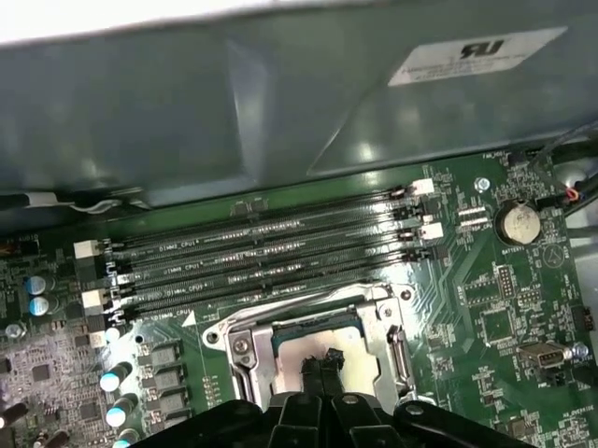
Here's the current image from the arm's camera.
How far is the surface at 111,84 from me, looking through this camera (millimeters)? 64
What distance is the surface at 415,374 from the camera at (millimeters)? 183
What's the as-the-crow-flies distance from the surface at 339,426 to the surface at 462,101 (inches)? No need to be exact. 4
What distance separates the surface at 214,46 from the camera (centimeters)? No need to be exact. 6
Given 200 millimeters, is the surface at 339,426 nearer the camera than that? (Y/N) Y
